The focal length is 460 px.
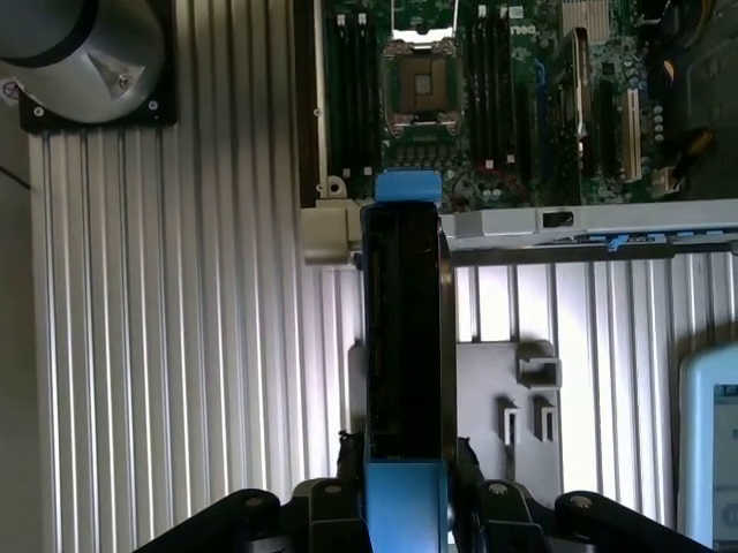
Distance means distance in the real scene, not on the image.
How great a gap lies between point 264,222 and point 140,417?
0.784 ft

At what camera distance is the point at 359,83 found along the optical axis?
0.443 m

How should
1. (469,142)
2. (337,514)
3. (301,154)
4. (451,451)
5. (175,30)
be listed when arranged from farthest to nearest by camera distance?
1. (175,30)
2. (469,142)
3. (301,154)
4. (451,451)
5. (337,514)

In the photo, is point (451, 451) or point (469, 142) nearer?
point (451, 451)

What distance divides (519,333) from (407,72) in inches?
11.09

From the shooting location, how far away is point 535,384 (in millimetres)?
414

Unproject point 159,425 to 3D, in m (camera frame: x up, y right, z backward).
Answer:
(-0.149, -0.215, -0.465)

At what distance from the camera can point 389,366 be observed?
0.119 meters

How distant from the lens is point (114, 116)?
456mm

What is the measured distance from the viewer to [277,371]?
1.516 feet

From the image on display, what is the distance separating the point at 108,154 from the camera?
18.48 inches

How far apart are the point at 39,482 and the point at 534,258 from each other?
556 millimetres

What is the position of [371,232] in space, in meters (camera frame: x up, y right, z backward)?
(0.013, 0.001, -0.123)

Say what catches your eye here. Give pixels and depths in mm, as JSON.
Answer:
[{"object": "motherboard", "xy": [461, 82], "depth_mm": 442}, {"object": "disk", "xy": [405, 345], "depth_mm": 119}]

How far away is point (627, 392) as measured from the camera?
45.1 cm

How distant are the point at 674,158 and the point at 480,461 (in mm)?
348

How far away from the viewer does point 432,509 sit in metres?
0.114

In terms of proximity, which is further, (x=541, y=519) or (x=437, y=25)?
(x=437, y=25)
